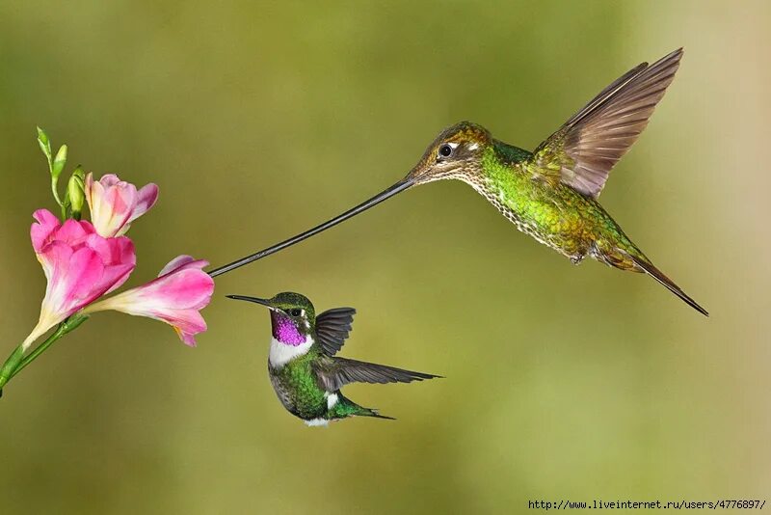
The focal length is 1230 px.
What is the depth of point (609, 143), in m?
0.555
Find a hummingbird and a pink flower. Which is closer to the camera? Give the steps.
Hummingbird: pixel (545, 176), depth ≈ 56.0 cm
Pink flower: pixel (75, 267), depth ≈ 45.9 cm
Comparison: 45.9 < 56.0
Answer: pink flower
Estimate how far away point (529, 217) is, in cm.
54.3
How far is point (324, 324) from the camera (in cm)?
58.4
